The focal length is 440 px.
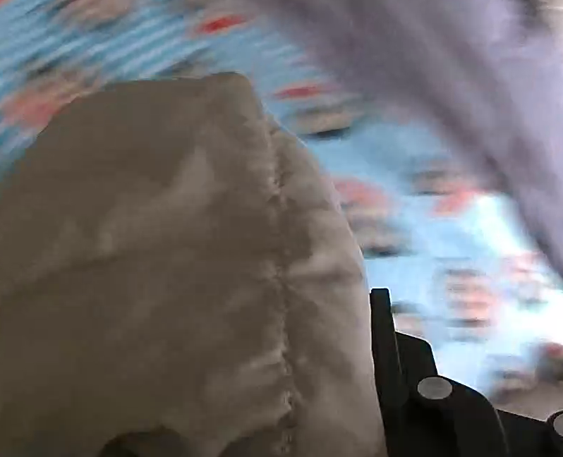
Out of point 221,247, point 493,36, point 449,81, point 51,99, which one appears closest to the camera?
point 221,247

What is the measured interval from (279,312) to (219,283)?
1.2cm

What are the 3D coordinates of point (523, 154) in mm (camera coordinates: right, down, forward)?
(300, -91, 480)

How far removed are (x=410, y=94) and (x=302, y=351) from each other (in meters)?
0.41

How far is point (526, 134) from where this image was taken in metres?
0.54

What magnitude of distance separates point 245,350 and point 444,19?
717 mm

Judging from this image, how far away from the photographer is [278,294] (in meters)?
0.08

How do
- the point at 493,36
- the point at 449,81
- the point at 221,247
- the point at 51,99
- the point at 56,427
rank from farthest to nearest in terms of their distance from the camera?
the point at 493,36 → the point at 449,81 → the point at 51,99 → the point at 221,247 → the point at 56,427

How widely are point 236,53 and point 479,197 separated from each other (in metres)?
0.26

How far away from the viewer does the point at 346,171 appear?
0.32 m

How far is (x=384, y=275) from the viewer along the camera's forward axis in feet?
0.96

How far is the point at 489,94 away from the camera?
52.2cm

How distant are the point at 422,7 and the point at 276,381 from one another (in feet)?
2.25

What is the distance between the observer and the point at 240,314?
0.239 ft

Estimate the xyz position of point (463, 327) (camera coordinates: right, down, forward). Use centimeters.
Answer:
(13.7, 7.9, 31.0)

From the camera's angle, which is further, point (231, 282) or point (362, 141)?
point (362, 141)

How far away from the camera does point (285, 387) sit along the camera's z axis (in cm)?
6.6

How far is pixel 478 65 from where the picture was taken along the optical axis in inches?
22.86

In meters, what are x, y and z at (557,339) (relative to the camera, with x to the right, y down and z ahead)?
(0.265, 0.117, 0.358)

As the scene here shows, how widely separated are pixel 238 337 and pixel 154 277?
0.064 ft

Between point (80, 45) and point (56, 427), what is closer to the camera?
point (56, 427)

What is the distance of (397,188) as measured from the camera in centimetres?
34.1

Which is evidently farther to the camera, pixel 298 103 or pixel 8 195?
pixel 298 103
